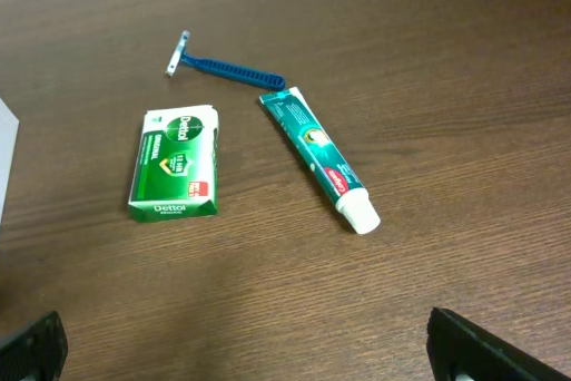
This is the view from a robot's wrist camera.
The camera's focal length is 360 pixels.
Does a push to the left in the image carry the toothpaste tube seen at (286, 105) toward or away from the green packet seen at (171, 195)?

toward

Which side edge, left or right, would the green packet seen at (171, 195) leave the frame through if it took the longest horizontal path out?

right

